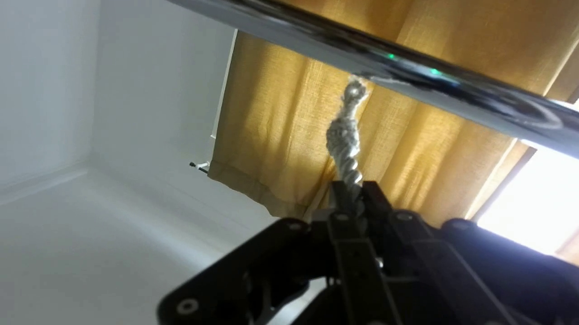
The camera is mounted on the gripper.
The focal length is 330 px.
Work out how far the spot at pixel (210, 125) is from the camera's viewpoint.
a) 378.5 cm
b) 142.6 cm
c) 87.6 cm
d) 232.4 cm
b) 142.6 cm
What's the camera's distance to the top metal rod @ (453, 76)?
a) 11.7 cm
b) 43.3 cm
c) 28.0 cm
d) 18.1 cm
d) 18.1 cm
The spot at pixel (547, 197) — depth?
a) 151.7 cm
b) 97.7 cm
b) 97.7 cm
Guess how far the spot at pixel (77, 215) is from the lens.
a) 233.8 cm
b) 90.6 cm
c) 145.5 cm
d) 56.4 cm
c) 145.5 cm
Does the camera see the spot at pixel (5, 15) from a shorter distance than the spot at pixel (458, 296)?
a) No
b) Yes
a) No
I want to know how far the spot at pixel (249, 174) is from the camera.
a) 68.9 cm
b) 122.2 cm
b) 122.2 cm
